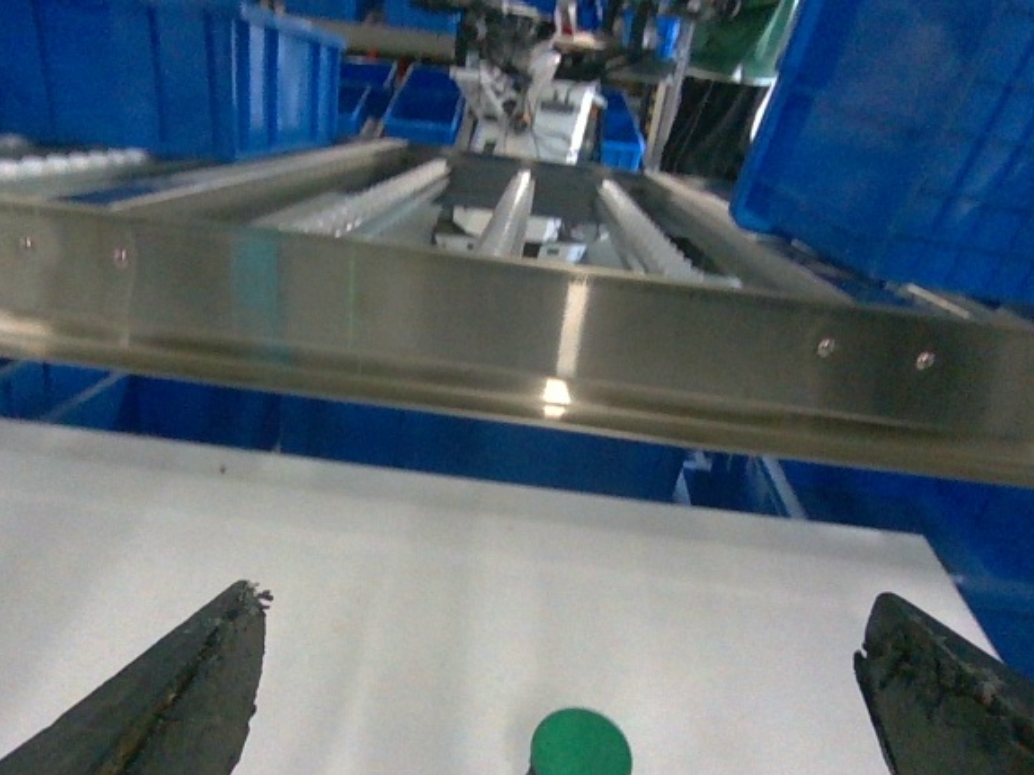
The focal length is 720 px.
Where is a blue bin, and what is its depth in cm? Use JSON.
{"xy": [196, 80], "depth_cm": 83.2}
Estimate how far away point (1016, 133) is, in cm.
42.7
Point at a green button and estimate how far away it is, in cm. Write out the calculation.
Position in the image: (579, 754)
Opposite edges: (533, 740), (630, 772)
Apparent span = √((630 − 533)² + (772 − 740)²) = 102 px
Real span ≈ 3.7 cm
Distance = focal length × real span ÷ apparent span = 720 × 3.7 ÷ 102 = 26.1 cm
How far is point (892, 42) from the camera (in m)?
0.462
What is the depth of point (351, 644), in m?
0.389
